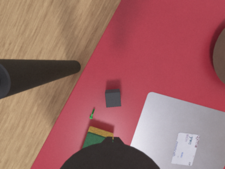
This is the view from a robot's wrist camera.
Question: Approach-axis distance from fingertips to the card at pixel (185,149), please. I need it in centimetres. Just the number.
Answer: 17.3

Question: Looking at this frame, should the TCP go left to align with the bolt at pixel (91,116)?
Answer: Yep.

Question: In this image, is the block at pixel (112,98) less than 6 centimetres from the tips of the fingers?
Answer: Nope.

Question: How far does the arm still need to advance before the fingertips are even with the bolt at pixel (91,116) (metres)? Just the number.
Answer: 0.146

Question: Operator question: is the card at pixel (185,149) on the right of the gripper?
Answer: Yep.

